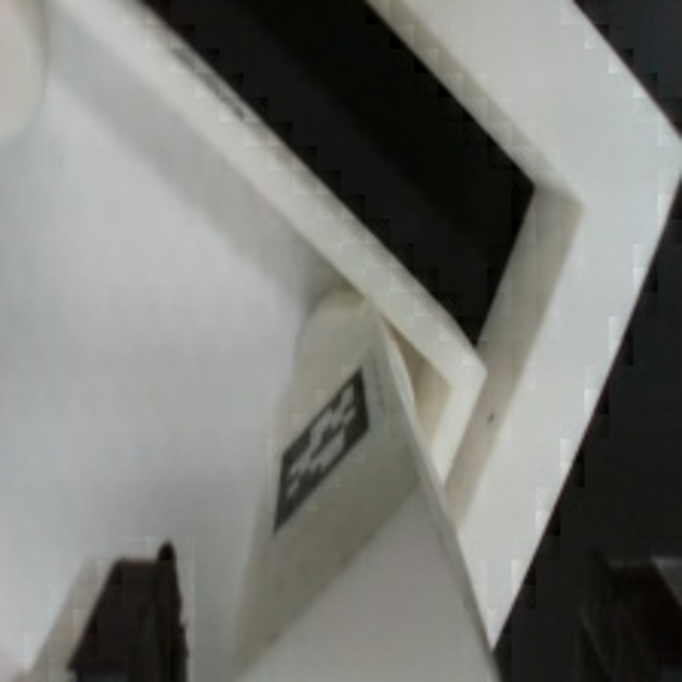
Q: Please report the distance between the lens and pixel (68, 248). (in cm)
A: 14.1 cm.
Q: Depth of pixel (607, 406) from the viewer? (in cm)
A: 16.0 cm.
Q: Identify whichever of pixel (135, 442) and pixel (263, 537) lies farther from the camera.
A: Pixel (135, 442).
